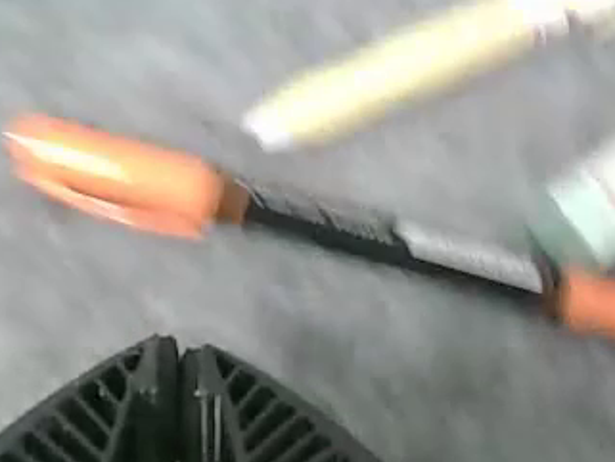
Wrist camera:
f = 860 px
- distance camera the orange-and-black pen at (x=330, y=215)
- approximately 18.6 cm
- How far is point (x=514, y=405) from the orange-and-black pen at (x=330, y=215)?
- approximately 5.4 cm
- Report the depth value at point (x=150, y=244).
- approximately 18.1 cm
- How do point (x=209, y=432) and point (x=6, y=31) compare, which is closer to the camera?
- point (x=209, y=432)
- What's the depth to point (x=69, y=232)?
- approximately 17.9 cm
